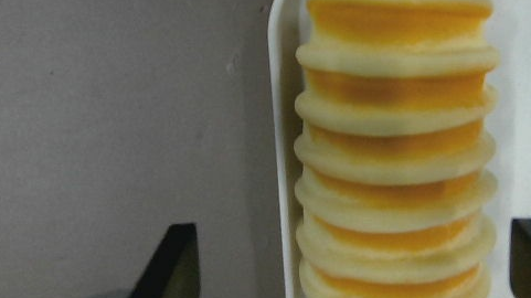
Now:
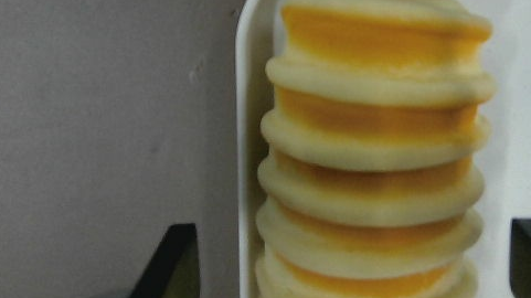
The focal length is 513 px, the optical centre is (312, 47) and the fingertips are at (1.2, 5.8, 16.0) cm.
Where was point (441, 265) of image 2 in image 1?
[462, 218]
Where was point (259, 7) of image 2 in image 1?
[286, 2]
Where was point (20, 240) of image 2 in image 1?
[83, 225]
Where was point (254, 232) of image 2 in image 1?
[293, 202]
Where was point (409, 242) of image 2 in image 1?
[433, 198]
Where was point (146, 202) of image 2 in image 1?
[193, 184]
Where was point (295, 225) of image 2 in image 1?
[331, 190]
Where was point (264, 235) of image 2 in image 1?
[303, 203]
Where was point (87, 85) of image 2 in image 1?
[137, 82]
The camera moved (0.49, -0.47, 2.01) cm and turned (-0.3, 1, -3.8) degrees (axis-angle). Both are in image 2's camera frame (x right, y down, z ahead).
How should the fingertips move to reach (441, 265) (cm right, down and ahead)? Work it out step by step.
Match in image 1: (462, 218)
Lens distortion: small
Without the rotation = (462, 218) rotated by (0.3, -1, 3.8) degrees = (441, 223)
Parallax in y = 223 - 265 = -42 px
Pixels from centre = 223 - 47 = 176 px
Depth = (focal length * move down - pixels from centre * move ahead) / parallax = (513 * (-0.47) - 176 * 2.01) / (-42) = (-241.11 - 353.76) / (-42) = -594.87 / (-42) = 14.2 cm
Right of the camera = (x - centre x) * depth / focal length = (441 - 312) * 14.2 / 513 = 3.6 cm
Down from the camera = (y - centre y) * depth / focal length = (265 - 47) * 14.2 / 513 = 6.0 cm
Offset = (right, down, depth) - fingertips = (3.6, 6.0, 14.2) - (1.2, 5.8, 16.0) = (2.4, 0.2, -1.8) cm
Between the fingers? maybe
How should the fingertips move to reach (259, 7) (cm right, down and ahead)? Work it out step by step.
Match in image 1: (286, 2)
Lens distortion: small
Without the rotation = (286, 2) rotated by (0.3, -1, 3.8) degrees = (280, -3)
Parallax in x = 280 - 259 = 21 px
Pixels from centre = 280 - 312 = -32 px
Depth = (focal length * move right - pixels from centre * move ahead) / parallax = (513 * 0.49 - (-32) * 2.01) / 21 = (251.37 - (-64.32)) / 21 = 315.69 / 21 = 15.0 cm
Right of the camera = (x - centre x) * depth / focal length = (259 - 312) * 15.0 / 513 = -1.5 cm
Down from the camera = (y - centre y) * depth / focal length = (7 - 47) * 15.0 / 513 = -1.2 cm
Offset = (right, down, depth) - fingertips = (-1.5, -1.2, 15.0) - (1.2, 5.8, 16.0) = (-2.7, -7.0, -1.0) cm
Between the fingers? no
